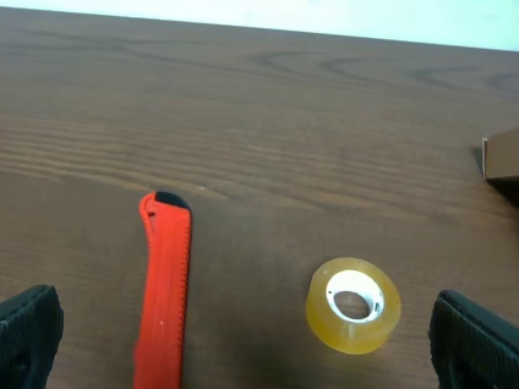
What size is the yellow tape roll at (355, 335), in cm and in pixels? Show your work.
Physical span ≈ 5.2 cm
Edge pixels: (311, 285), (394, 327)
Span in the image = √((394 − 311)² + (327 − 285)²) = 93 px
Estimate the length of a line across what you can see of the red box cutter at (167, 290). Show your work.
Physical span ≈ 2.4 cm
Edge pixels: (146, 290), (187, 291)
Span in the image = √((187 − 146)² + (291 − 290)²) = 41 px
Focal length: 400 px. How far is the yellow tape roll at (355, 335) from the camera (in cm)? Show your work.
Distance = focal length × physical span / span in the image = 400 × 5.2 / 93 = 22.4 cm
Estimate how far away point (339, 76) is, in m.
0.475
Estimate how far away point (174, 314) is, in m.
0.228
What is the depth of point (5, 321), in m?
0.076
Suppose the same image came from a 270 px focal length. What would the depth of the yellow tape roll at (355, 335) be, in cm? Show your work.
Distance = focal length × physical span / span in the image = 270 × 5.2 / 93 = 15.1 cm
